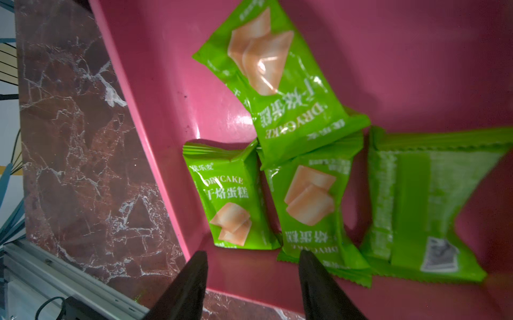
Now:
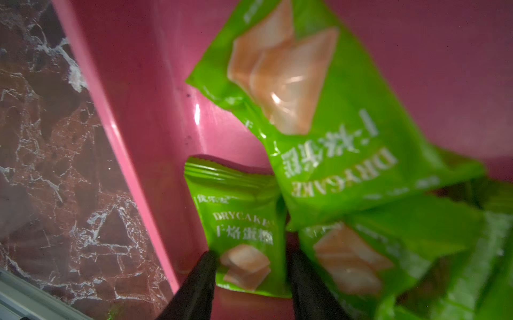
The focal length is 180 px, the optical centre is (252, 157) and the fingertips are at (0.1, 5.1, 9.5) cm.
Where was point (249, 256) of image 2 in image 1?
[233, 209]
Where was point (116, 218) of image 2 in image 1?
[140, 205]
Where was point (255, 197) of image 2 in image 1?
[230, 161]
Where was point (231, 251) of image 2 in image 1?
[221, 210]
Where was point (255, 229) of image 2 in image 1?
[235, 187]
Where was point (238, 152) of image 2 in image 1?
[222, 134]
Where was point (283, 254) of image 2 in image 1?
[258, 206]
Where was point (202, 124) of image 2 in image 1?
[196, 116]
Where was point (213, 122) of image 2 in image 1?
[204, 113]
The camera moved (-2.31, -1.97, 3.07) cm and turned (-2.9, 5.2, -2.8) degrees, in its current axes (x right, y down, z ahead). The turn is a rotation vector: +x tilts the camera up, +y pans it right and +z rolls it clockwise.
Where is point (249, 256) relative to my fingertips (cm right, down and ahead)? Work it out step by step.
Match in image 1: (233, 209)
Lens distortion: small
Without the rotation = (233, 209) rotated by (2.9, -5.2, 2.8) degrees = (214, 199)
Disparity in y = 199 - 256 = -57 px
Pixels from centre = 199 - 157 = 42 px
Depth = (focal length × move down - pixels from centre × move ahead) / disparity = (180 × (-1.97) - 42 × 3.07) / (-57) = (-354.6 - 128.94) / (-57) = -483.54 / (-57) = 8.5 cm
Right of the camera ≈ -0.1 cm
Down from the camera ≈ 4.3 cm
Offset = (right, down, depth) - fingertips = (-0.1, 4.3, 8.5) - (0.1, 5.1, 9.5) = (-0.2, -0.8, -1.0) cm
Between the fingers? maybe
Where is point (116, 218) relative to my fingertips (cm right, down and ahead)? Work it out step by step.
Match in image 1: (140, 205)
Lens distortion: small
Without the rotation = (140, 205) rotated by (2.9, -5.2, 2.8) degrees = (115, 192)
Disparity in y = 192 - 218 = -26 px
Pixels from centre = 192 - 157 = 35 px
Depth = (focal length × move down - pixels from centre × move ahead) / disparity = (180 × (-1.97) - 35 × 3.07) / (-26) = (-354.6 - 107.45) / (-26) = -462.05 / (-26) = 17.8 cm
Right of the camera ≈ -13.5 cm
Down from the camera ≈ 5.6 cm
Offset = (right, down, depth) - fingertips = (-13.5, 5.6, 17.8) - (0.1, 5.1, 9.5) = (-13.6, 0.5, 8.3) cm
Between the fingers? no
